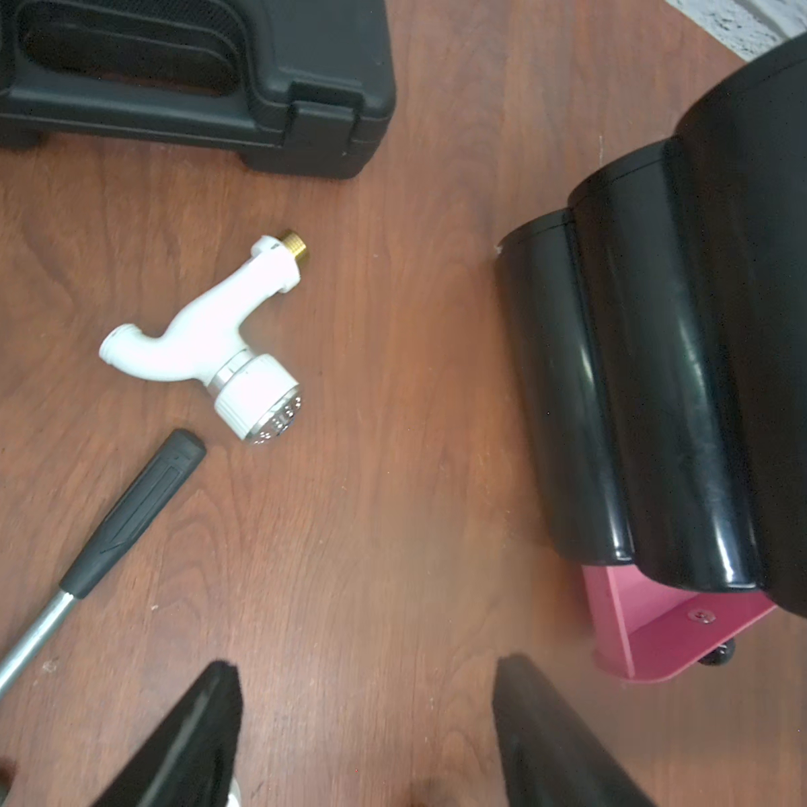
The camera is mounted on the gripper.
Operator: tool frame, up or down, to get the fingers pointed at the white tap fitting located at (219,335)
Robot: up
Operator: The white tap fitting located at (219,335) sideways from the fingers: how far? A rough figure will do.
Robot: left by 7 cm
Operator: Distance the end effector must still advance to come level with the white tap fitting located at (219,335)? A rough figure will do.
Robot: 14 cm
